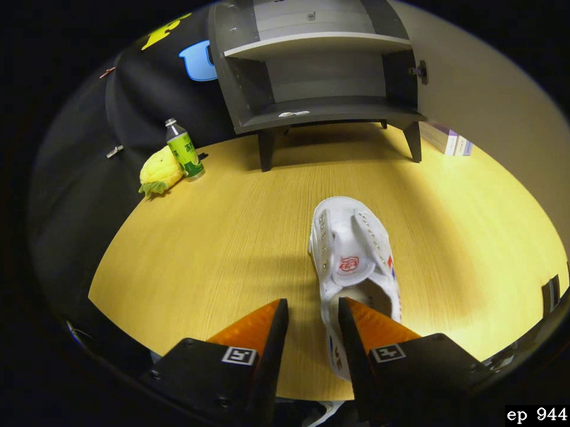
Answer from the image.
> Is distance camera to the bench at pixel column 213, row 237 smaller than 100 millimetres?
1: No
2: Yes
1
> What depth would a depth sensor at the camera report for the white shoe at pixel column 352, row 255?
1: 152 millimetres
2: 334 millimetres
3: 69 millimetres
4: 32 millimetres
1
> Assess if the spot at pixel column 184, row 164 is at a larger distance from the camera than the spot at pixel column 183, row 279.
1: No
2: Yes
2
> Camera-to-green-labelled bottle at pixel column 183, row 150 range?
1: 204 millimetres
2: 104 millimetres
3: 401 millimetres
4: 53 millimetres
3
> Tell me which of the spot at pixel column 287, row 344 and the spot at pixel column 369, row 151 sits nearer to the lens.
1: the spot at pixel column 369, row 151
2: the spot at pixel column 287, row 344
2
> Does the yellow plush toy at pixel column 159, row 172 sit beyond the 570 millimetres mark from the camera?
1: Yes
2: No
2
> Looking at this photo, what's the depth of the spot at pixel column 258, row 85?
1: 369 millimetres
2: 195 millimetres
1
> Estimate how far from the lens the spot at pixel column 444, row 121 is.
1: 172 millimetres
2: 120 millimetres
1
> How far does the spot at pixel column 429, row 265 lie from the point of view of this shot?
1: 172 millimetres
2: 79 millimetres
1
